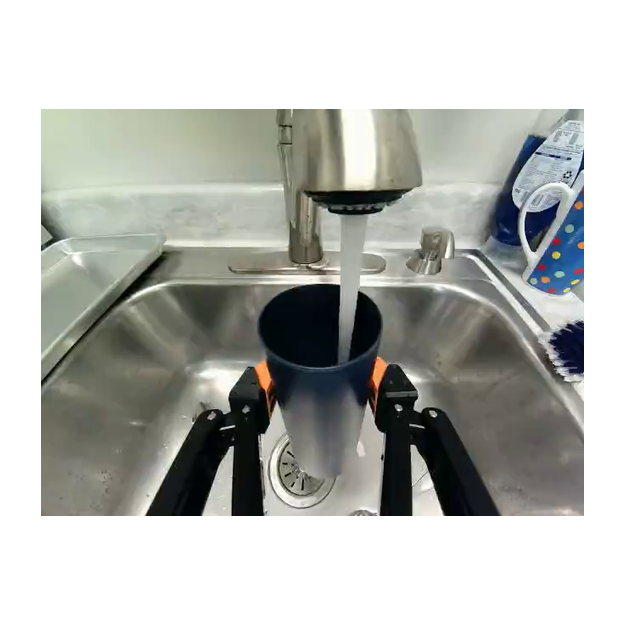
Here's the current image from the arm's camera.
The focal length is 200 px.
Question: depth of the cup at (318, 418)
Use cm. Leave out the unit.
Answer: 12

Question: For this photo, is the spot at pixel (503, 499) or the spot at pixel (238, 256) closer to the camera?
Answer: spot at pixel (503, 499)

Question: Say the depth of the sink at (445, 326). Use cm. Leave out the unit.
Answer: 32

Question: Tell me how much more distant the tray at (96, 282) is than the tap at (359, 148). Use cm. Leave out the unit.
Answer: 22

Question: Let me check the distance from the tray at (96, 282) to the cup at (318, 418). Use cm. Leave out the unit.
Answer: 39

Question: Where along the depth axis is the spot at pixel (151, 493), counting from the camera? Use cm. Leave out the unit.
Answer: 30

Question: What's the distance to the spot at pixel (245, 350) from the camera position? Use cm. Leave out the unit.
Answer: 41

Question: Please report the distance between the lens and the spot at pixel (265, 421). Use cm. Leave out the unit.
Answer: 14

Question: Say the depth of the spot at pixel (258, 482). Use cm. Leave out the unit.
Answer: 9

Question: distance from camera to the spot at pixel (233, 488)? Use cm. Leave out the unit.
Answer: 8

